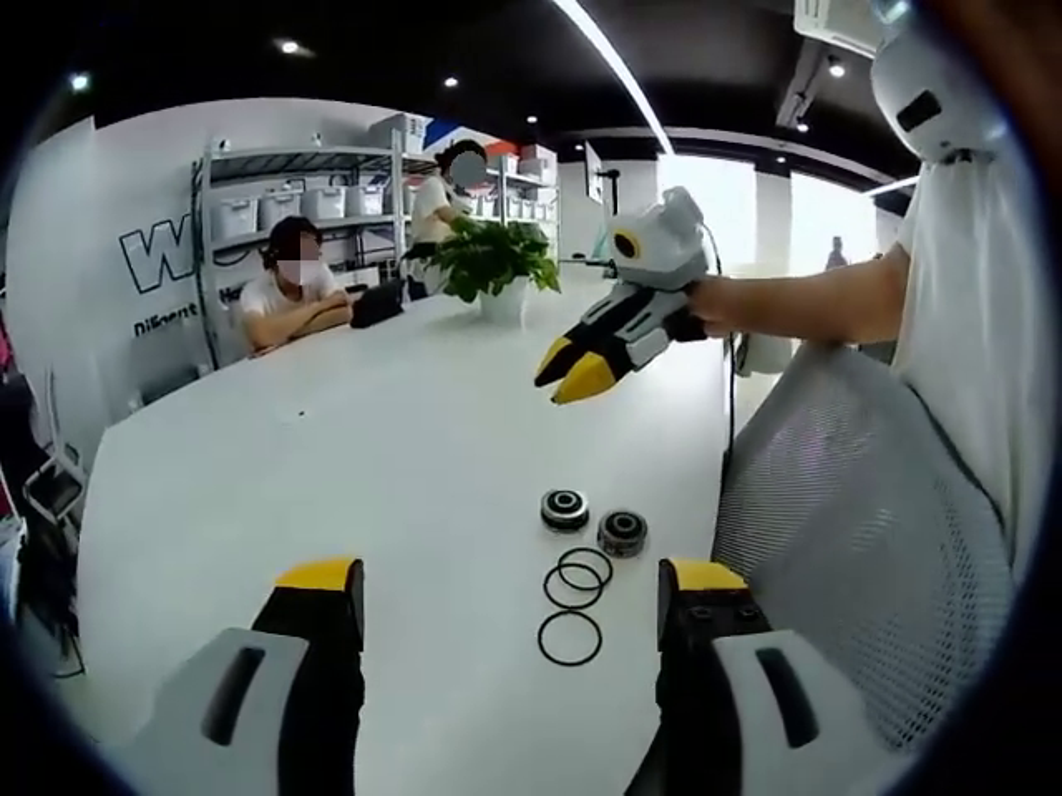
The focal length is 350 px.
How broad is the wheels (centimetres)?
4.2 cm.
